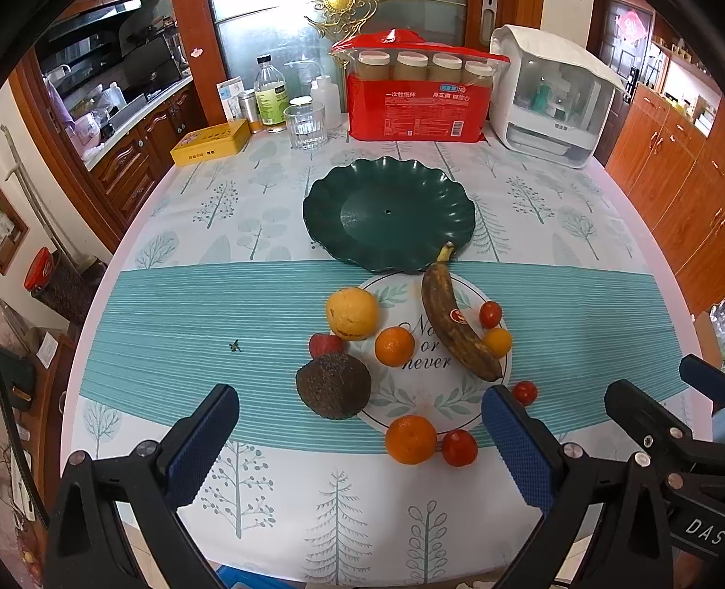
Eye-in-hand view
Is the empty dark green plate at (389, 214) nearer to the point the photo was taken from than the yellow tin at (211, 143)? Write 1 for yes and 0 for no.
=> 1
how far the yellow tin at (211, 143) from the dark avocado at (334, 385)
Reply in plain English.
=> I get 23.2 inches.
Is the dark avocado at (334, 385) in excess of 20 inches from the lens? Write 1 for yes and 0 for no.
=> 0
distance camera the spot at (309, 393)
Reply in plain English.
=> The depth is 9.2 inches.
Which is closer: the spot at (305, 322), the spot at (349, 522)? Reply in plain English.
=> The spot at (349, 522) is closer.
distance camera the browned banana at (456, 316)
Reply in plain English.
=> Somewhere near 11.1 inches.
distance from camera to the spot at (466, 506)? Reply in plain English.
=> I'd estimate 8.2 inches.
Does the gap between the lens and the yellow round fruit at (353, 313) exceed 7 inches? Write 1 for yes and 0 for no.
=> 1
